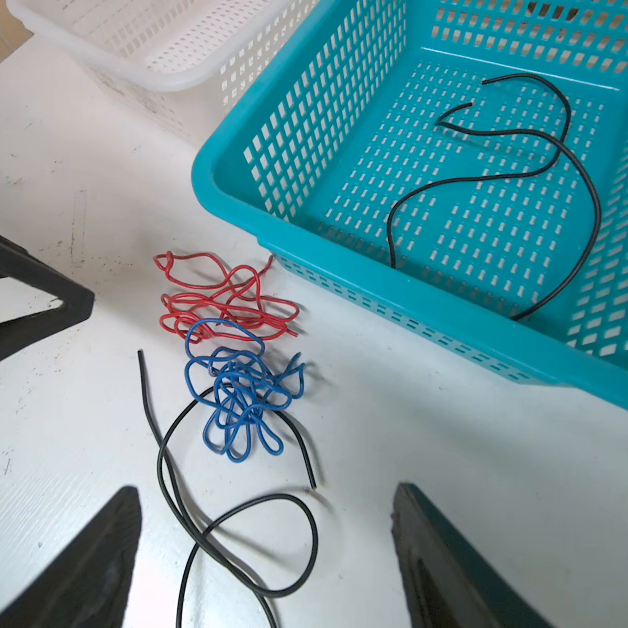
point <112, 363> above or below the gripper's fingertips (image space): above
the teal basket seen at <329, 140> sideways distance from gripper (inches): 2 right
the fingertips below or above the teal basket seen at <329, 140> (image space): below
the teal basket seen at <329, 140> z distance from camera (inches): 12
